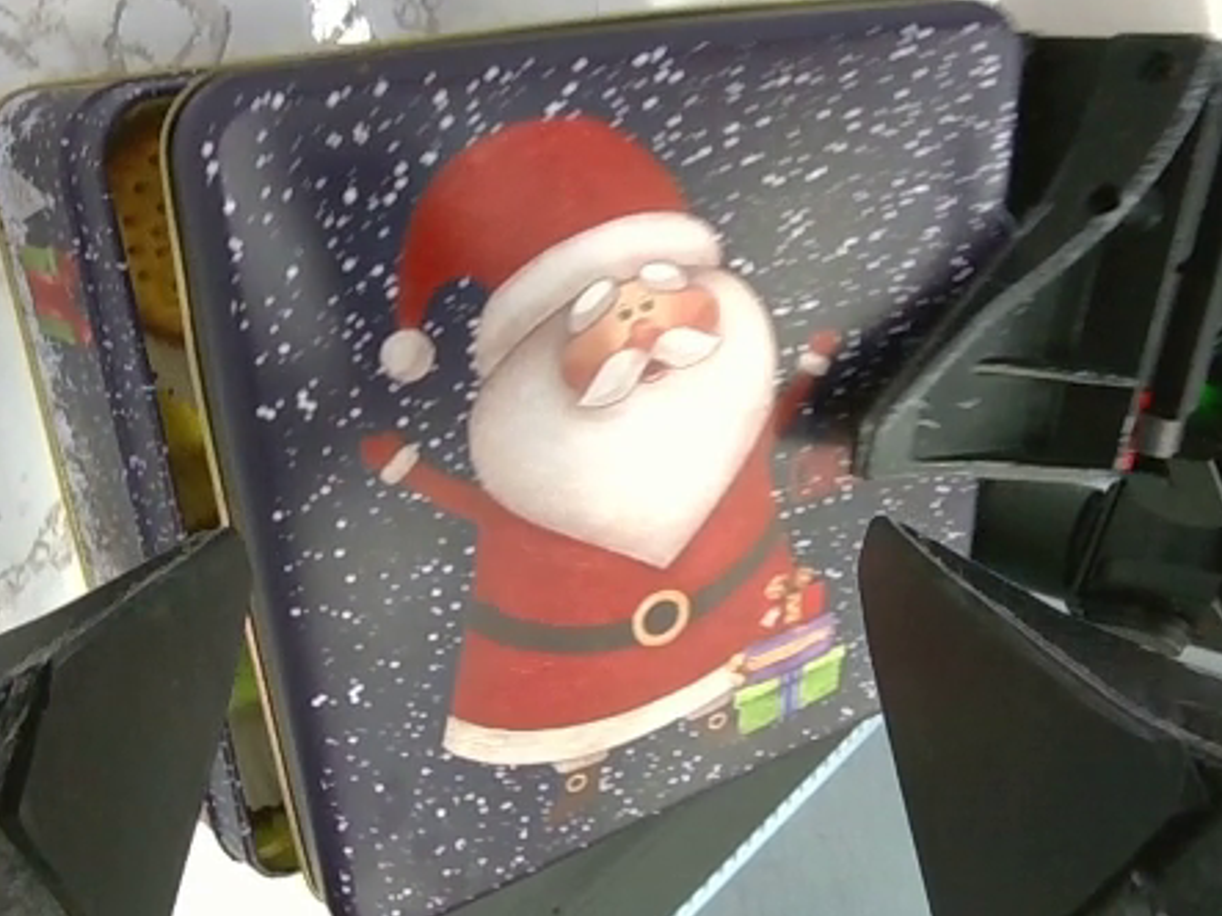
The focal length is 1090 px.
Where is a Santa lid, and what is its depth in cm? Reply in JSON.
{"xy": [547, 208], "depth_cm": 18.1}
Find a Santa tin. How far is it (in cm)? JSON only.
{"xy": [553, 304], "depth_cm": 18.7}
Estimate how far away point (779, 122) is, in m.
0.199
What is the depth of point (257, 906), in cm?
30.4
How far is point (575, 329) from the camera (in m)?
0.190
